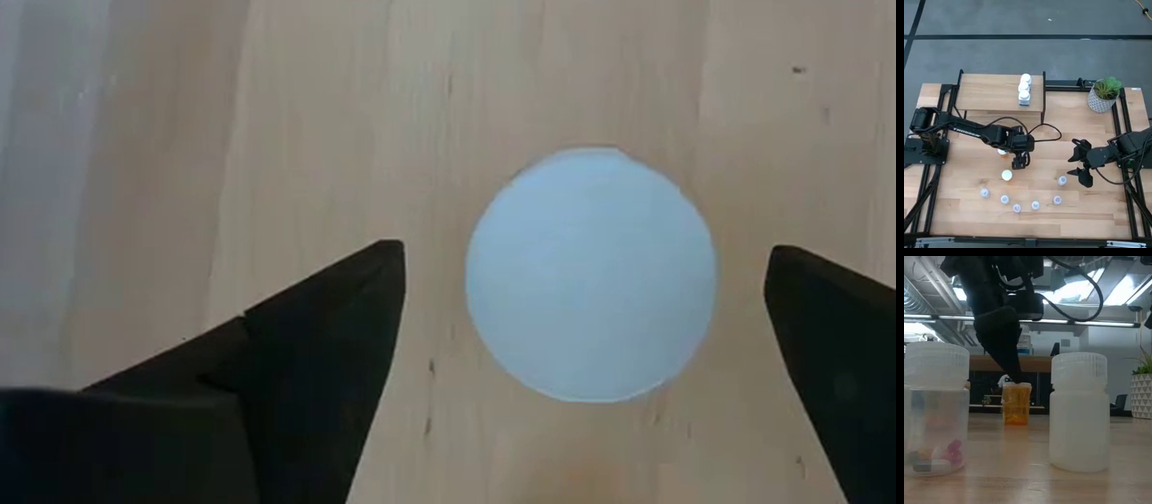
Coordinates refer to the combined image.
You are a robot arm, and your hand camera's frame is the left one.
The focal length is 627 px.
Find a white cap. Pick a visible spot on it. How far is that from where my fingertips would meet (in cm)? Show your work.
Where the fingertips would meet: at (588, 276), depth ≈ 11.0 cm
White cap: at (594, 275), depth ≈ 11.2 cm
Ahead = object depth − fingertip depth = 11.2 − 11.0 = 0.2 cm
Right of the fingertips ≈ 0.1 cm
Down from the fingertips ≈ 0.0 cm
Straight-line distance = √(ahead² + right² + down²) = √(0.2² + 0.1² + 0.0²) = 0.2 cm
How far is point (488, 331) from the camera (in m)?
0.11
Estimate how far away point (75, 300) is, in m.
0.20
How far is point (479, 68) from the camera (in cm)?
18.5
